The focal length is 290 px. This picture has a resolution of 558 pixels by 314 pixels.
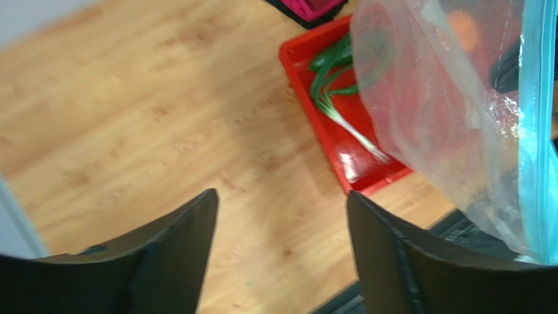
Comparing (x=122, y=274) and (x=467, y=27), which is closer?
(x=122, y=274)

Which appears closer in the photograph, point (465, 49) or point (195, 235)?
point (195, 235)

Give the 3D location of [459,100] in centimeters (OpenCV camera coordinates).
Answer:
(11.6, -3.7, 18.0)

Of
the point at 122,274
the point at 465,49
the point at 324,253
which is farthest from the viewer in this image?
the point at 324,253

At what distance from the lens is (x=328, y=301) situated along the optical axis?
0.530 m

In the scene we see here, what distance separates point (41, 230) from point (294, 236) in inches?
17.66

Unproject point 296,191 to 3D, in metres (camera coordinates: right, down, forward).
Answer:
(0.033, 0.066, 0.541)

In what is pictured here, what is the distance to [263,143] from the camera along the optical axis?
1.784 feet

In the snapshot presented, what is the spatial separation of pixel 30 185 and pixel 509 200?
67.0 cm

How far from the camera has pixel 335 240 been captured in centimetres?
54.0

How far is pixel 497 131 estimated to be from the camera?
166mm

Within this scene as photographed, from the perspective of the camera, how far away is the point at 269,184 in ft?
1.766

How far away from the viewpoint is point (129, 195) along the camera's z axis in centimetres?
51.6

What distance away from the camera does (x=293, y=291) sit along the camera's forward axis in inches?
20.74

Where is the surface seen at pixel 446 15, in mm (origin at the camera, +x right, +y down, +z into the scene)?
(99, -83, 166)

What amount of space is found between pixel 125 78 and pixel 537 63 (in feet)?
1.898

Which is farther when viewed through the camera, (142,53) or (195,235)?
(142,53)

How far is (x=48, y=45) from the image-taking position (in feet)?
1.722

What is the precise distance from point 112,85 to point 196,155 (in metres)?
0.200

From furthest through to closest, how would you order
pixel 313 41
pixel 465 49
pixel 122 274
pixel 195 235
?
1. pixel 313 41
2. pixel 465 49
3. pixel 195 235
4. pixel 122 274

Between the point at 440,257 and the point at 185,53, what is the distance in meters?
0.569

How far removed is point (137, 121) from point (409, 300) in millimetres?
552

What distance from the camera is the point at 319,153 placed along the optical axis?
1.807 ft
